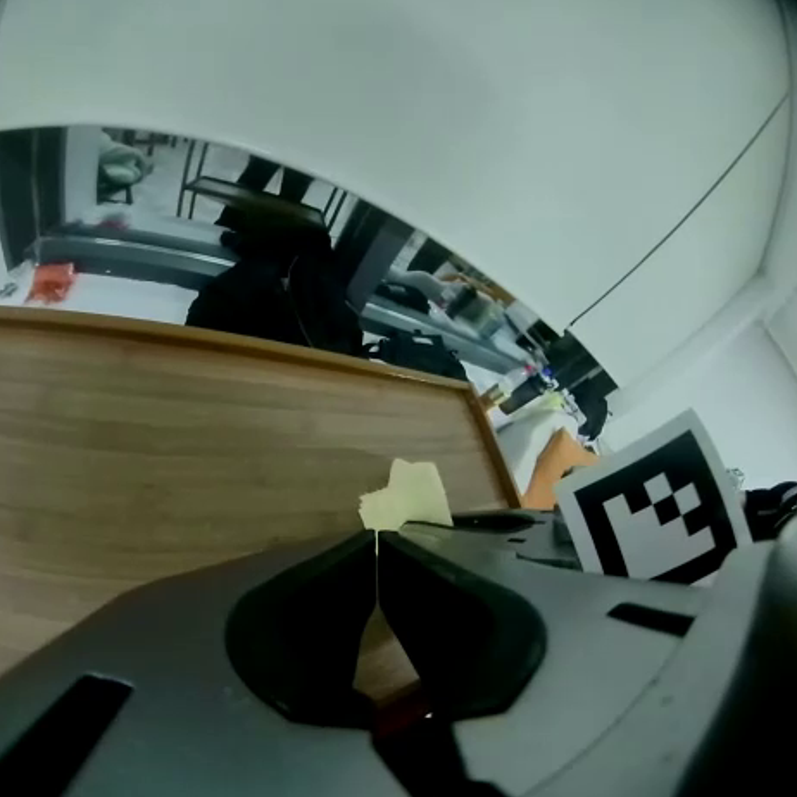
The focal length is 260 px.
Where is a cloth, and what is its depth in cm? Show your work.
Pixel: (404, 495)
Opposite edges: (361, 498), (443, 490)
Span in the image = sqrt((443 - 361)^2 + (498 - 490)^2) = 82 px
Physical span ≈ 6.2 cm
Depth = focal length * physical span / span in the image = 260 * 6.2 / 82 = 19.7 cm
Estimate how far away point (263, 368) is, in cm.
20.4
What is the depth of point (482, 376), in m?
1.13
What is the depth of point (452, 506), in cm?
23.3
